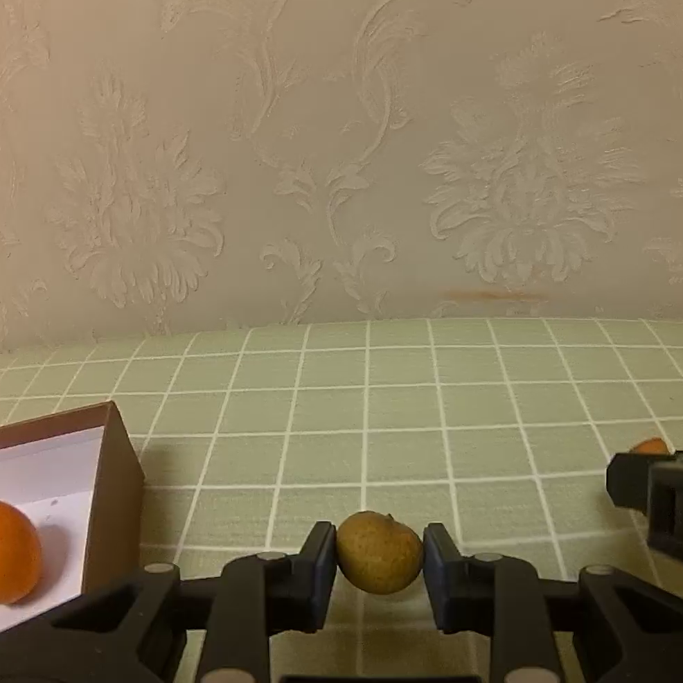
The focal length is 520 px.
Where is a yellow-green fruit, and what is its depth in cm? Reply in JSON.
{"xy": [379, 553], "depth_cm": 13.7}
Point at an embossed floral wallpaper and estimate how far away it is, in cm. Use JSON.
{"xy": [325, 151], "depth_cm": 28.2}
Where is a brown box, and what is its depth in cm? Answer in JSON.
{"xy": [118, 490], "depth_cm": 17.9}
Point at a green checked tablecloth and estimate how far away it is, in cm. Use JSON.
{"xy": [464, 400], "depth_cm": 25.9}
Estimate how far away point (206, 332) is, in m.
0.353
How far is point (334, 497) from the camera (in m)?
0.211
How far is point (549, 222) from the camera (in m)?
0.310
